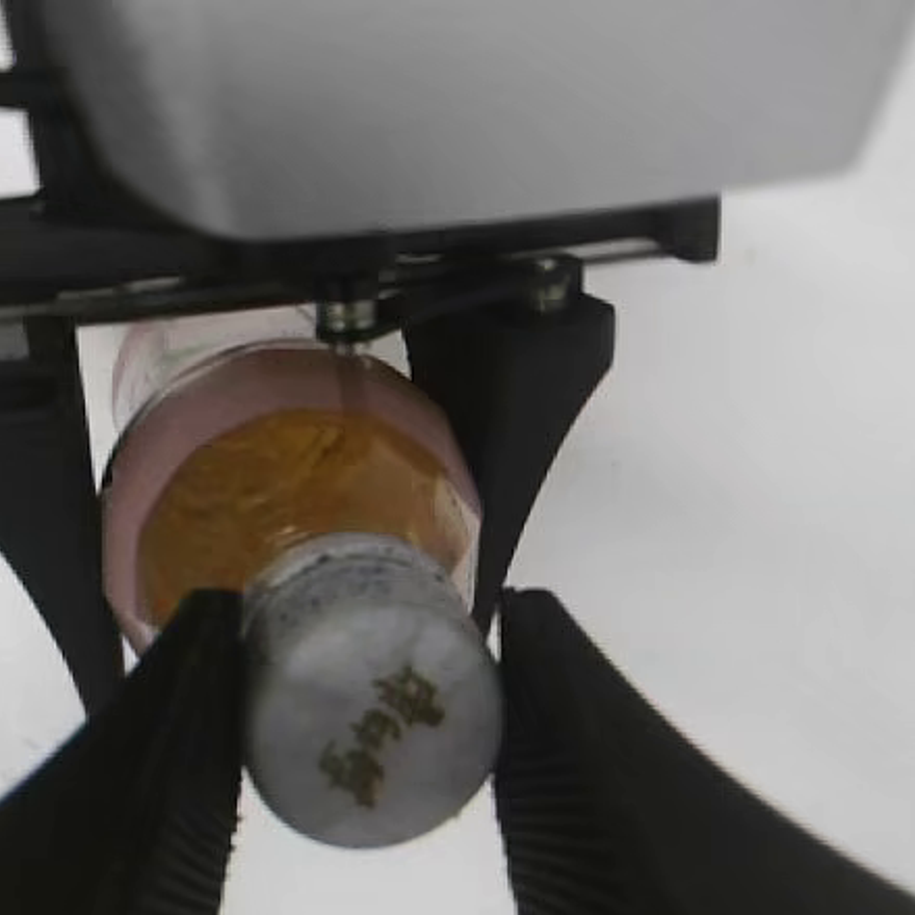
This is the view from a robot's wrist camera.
The distance separating the grey-white cap at (369, 716) from the fingertips is 20mm.
